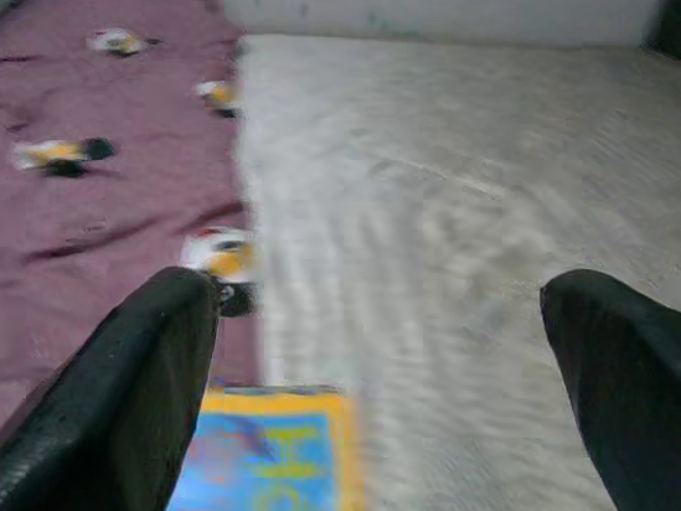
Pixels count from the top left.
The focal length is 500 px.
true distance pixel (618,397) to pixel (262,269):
47.7cm
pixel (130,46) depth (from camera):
98.6cm
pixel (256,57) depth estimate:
110.6cm
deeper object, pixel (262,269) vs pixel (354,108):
pixel (354,108)
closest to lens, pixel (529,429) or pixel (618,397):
pixel (618,397)
